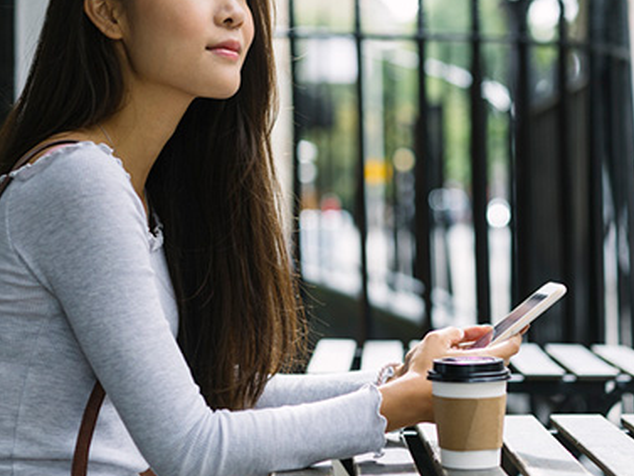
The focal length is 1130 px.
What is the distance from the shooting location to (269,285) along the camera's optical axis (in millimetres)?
2216

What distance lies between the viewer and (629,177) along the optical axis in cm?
474

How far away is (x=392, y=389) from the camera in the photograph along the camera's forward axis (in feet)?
6.09

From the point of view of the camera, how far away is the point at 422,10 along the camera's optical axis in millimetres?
4021

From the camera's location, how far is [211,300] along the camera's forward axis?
2162 millimetres

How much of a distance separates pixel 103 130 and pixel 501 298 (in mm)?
13902

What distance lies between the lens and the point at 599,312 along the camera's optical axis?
4.69 meters

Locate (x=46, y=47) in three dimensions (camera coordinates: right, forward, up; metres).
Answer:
(-0.47, 1.94, 0.33)

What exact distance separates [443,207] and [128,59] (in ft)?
18.3

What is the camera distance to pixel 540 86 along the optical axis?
7.38 m

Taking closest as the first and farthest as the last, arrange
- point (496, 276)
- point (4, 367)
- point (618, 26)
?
point (4, 367), point (618, 26), point (496, 276)

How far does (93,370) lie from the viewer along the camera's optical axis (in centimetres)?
173

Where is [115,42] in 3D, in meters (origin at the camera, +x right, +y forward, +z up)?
(-0.35, 1.94, 0.34)

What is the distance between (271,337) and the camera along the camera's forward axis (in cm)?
220

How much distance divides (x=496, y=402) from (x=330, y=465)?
36 cm

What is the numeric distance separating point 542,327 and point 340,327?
4.48 metres

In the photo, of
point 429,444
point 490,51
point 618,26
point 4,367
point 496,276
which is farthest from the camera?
point 490,51

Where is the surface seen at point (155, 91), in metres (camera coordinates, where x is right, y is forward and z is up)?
(-0.28, 1.98, 0.26)

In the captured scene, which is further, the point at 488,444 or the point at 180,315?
the point at 180,315

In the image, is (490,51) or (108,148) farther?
(490,51)

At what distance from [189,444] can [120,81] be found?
643 millimetres

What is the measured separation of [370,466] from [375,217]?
114 feet

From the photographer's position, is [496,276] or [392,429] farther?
[496,276]
